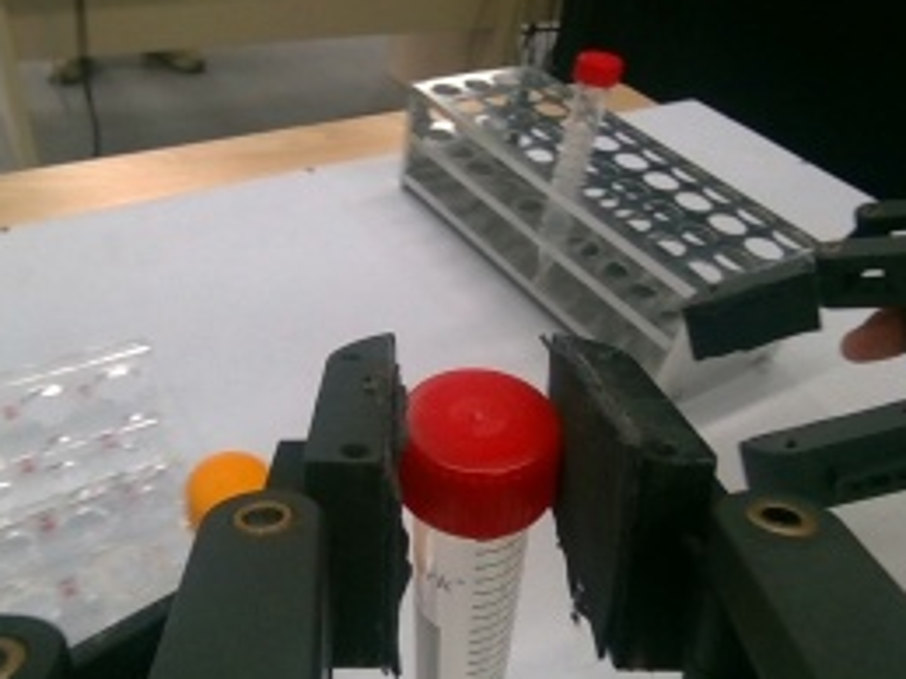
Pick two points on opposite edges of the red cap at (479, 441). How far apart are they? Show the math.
Real size ≈ 2.1 cm
Opposite edges: (479, 372), (479, 537)
Apparent size = 537 − 372 = 165 px
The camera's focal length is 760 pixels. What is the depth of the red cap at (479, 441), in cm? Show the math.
Depth = focal length × real size / apparent size = 760 × 2.1 / 165 = 9.7 cm
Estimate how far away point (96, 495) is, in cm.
23.0
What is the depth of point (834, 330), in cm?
45.7
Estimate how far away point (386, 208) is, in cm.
50.2
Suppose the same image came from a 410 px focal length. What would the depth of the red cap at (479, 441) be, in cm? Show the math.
Depth = focal length × real size / apparent size = 410 × 2.1 / 165 = 5.2 cm
